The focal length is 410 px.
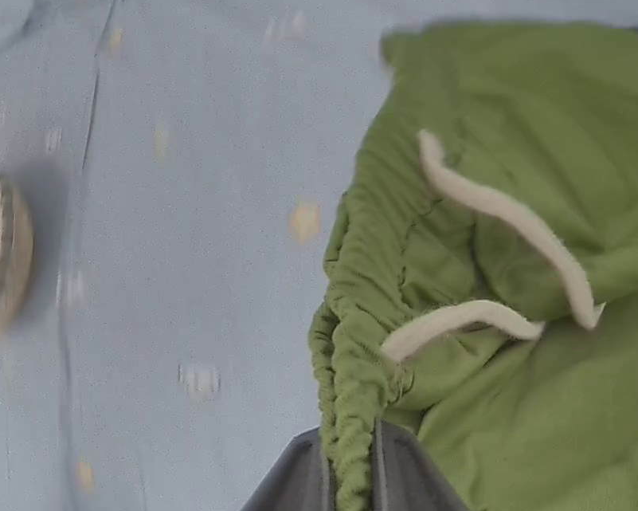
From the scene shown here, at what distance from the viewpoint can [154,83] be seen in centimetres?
50.0

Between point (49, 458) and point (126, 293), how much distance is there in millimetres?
274

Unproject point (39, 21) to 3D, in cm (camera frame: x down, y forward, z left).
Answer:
(-44.9, 65.0, 56.1)

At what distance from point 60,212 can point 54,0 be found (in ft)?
1.49

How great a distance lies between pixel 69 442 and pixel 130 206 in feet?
1.04

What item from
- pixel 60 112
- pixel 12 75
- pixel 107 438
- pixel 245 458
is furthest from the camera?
pixel 12 75

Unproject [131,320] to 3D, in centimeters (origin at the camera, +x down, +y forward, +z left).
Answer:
(7.6, 45.7, 21.8)

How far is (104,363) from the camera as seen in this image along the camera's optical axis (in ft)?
1.52

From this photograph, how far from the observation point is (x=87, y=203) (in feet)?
1.67

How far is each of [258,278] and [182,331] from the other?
107 millimetres

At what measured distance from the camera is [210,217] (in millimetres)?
437

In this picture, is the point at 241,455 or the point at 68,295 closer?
the point at 241,455

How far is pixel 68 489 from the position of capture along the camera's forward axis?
1.525 feet

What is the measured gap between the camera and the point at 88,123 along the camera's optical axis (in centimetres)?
53.5

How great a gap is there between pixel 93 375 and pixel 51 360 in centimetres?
8.7

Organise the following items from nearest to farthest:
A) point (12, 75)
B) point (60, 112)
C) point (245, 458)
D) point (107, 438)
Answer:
point (245, 458)
point (107, 438)
point (60, 112)
point (12, 75)

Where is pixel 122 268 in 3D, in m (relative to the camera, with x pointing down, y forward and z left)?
(0.018, 0.471, 0.236)

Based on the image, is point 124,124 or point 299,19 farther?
point 124,124

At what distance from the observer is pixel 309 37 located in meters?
0.43

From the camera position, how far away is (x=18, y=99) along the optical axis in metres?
0.63

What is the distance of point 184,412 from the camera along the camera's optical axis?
1.373 feet

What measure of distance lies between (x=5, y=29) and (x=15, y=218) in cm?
53.8

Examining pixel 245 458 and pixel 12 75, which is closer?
pixel 245 458
